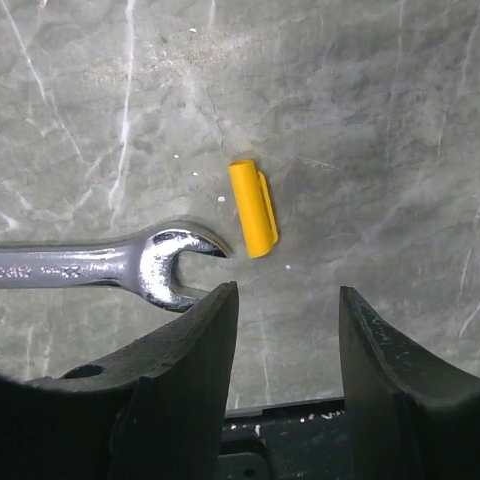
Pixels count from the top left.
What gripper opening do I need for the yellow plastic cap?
15mm
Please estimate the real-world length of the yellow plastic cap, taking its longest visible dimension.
42mm
